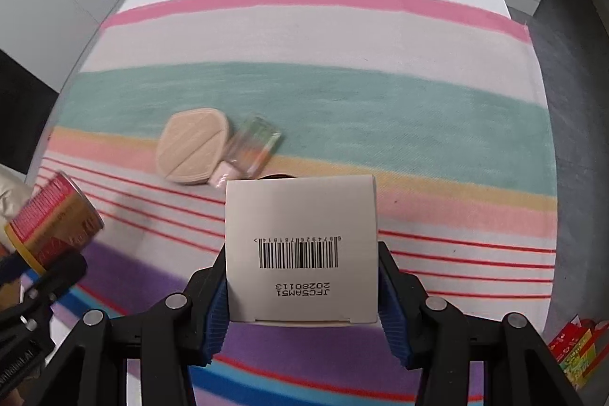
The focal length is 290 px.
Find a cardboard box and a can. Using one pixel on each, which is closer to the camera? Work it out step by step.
Cardboard box: at (300, 239), depth ≈ 8.9 cm
Can: at (59, 218), depth ≈ 13.5 cm
Comparison: 8.9 < 13.5
Closer: cardboard box
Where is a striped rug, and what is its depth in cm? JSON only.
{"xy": [425, 95], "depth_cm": 21.4}
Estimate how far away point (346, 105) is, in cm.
22.2
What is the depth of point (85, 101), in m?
0.281
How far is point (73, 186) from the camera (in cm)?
14.7
